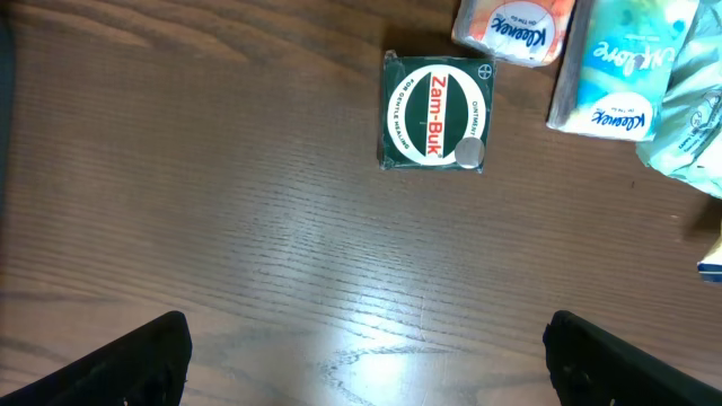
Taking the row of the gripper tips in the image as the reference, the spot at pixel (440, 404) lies below it.
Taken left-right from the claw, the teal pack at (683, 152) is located 18 cm right.
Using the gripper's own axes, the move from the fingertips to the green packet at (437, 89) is 4 cm right, 4 cm up and 14 cm forward.
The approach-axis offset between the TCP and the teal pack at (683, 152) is 12 cm.
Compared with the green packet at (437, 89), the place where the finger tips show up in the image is lower.
